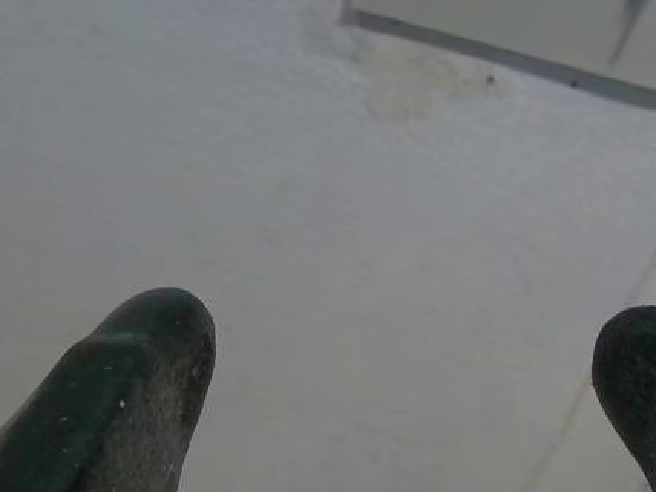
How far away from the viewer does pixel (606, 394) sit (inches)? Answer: 3.8
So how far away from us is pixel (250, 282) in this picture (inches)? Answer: 16.9
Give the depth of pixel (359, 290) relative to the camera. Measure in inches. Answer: 17.5
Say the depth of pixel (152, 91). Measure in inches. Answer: 14.0
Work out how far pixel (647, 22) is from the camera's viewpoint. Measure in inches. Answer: 14.4
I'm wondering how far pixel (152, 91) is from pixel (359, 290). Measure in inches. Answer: 7.5
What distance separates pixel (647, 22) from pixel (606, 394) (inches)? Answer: 13.5
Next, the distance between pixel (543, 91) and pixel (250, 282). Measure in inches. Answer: 8.9
